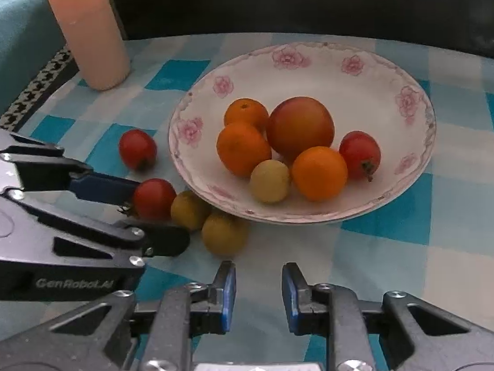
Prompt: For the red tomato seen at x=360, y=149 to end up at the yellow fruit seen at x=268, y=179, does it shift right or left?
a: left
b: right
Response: a

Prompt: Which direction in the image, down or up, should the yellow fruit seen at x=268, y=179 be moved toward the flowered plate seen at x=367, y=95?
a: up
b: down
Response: a

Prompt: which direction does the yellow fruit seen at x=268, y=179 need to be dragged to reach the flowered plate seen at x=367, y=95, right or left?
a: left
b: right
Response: b

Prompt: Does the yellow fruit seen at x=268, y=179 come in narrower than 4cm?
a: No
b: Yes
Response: b

